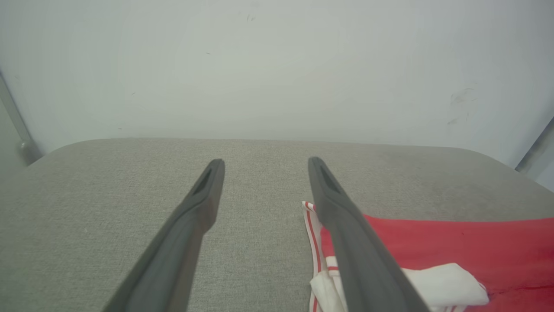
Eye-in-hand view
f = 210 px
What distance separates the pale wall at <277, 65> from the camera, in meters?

The distance between the lens and the pale wall at <277, 65> is 0.597 meters.

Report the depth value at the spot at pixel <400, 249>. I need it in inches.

The spot at pixel <400, 249> lies at roughly 9.9 inches from the camera.

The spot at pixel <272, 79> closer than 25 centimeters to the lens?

no

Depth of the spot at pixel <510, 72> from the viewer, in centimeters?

In camera coordinates, the spot at pixel <510, 72> has a depth of 68.2 centimeters.

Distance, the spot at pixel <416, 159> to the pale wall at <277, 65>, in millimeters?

The Euclidean distance from the spot at pixel <416, 159> to the pale wall at <277, 65> measures 420 millimeters.

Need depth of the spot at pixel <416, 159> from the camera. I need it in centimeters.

From the lens, the spot at pixel <416, 159> is about 47.4 centimeters away.

